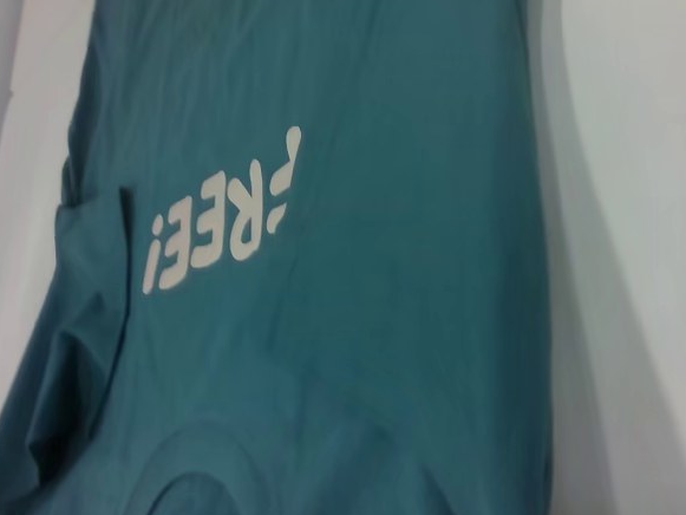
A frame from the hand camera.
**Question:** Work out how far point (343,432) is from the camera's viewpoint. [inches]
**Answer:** 10.6

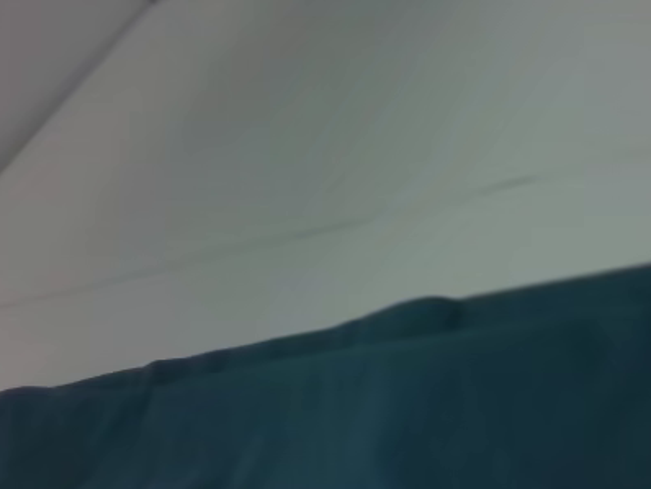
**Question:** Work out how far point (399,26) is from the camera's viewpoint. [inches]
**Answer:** 29.7

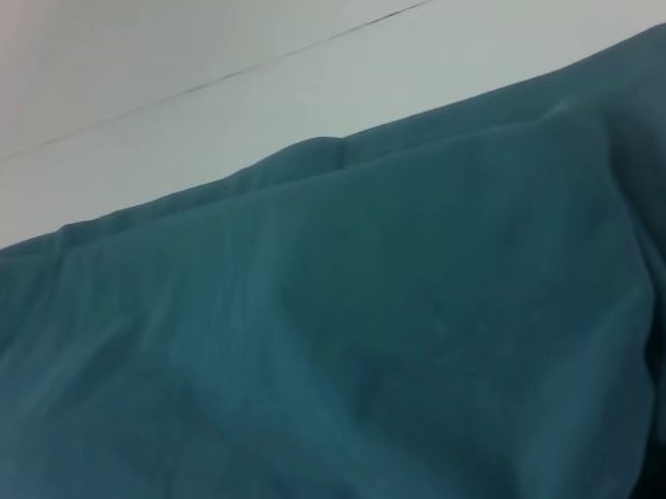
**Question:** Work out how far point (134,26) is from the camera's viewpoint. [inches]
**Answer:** 24.7

